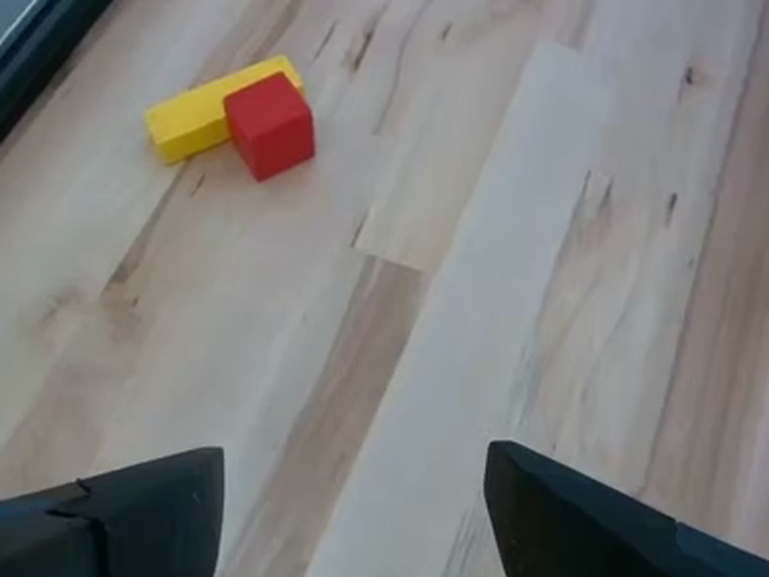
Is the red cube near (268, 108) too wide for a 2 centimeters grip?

Yep

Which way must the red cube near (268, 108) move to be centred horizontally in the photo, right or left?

Right

